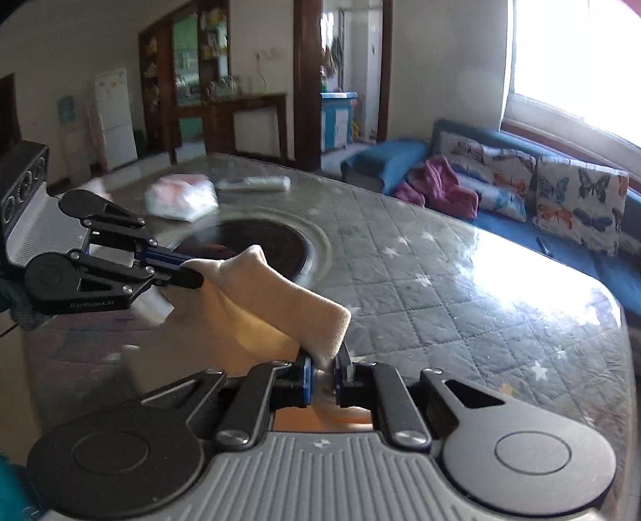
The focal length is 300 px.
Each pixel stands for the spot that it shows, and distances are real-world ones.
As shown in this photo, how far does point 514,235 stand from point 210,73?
3.483m

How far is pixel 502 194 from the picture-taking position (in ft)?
4.501

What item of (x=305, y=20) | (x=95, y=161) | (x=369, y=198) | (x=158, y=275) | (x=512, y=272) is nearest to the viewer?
(x=158, y=275)

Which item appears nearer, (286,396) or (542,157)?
(286,396)

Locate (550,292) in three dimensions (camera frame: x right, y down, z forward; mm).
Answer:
(363, 45, 372)

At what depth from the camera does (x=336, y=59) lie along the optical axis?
3.380 metres

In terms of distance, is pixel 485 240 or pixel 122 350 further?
pixel 485 240

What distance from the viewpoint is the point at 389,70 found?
1761 mm

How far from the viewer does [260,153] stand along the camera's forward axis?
108.27 inches

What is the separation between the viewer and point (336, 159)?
10.114 ft

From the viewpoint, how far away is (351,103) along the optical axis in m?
3.319

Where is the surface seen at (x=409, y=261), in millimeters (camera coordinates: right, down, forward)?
(131, 1, 432)

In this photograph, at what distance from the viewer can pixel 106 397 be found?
0.757ft

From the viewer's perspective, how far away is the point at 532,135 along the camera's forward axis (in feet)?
5.398

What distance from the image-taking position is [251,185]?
0.649m

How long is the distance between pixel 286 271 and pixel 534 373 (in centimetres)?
34.7

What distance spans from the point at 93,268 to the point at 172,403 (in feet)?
0.570

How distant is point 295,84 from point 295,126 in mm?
386

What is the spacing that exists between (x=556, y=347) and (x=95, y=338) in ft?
1.920

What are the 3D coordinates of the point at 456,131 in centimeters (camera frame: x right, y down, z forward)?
(83.8, -80.9, 161.5)

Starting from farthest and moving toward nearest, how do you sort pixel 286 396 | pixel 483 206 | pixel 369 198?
pixel 483 206 → pixel 369 198 → pixel 286 396

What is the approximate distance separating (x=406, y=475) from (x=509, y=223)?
1.609 metres

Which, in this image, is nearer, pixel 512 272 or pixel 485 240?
pixel 512 272
